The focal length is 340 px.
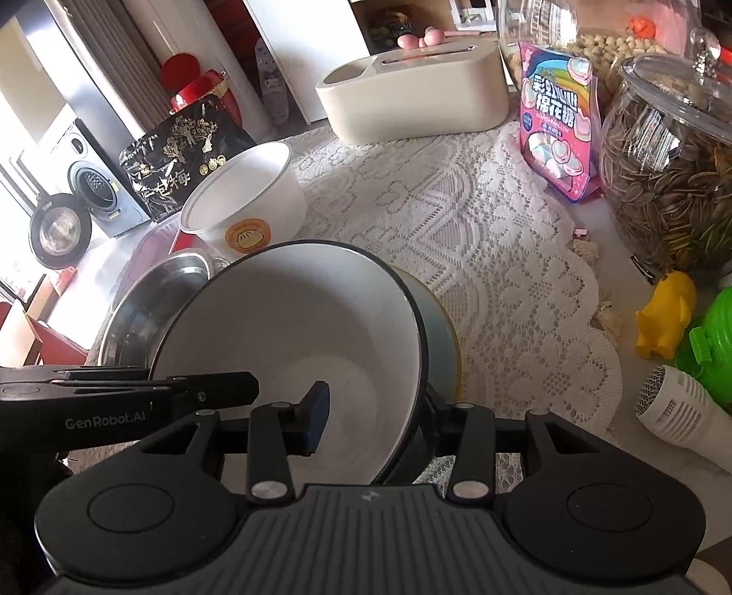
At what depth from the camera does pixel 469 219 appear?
30.0cm

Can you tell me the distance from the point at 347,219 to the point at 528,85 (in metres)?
0.248

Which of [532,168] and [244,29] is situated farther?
[244,29]

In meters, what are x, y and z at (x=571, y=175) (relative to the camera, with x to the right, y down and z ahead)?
(0.190, -0.126, 0.267)

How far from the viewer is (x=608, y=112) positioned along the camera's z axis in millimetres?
194

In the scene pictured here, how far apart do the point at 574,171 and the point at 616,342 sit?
17.0cm

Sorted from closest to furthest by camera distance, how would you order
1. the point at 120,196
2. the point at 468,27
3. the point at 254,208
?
the point at 254,208 < the point at 468,27 < the point at 120,196

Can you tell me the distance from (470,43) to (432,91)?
110 millimetres

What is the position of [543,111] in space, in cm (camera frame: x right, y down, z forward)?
(17.2, -19.7, 26.7)

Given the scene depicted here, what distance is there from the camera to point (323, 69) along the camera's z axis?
4.435 ft

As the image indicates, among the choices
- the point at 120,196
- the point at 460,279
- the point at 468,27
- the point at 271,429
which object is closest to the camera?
the point at 271,429

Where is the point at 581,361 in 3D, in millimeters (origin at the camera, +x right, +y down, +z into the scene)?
(136, 34, 190)

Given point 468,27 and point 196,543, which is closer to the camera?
point 196,543

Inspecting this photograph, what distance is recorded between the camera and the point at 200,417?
0.079 m

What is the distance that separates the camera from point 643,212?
17.2 cm

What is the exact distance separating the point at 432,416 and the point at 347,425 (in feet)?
0.224

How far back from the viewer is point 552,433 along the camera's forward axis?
7.7cm

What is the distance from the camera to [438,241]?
0.295 m

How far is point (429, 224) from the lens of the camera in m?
0.310

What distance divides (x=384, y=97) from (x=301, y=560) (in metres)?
0.436

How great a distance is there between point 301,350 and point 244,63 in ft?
6.614

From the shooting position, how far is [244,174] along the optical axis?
1.257ft

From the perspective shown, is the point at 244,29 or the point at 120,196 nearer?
the point at 244,29
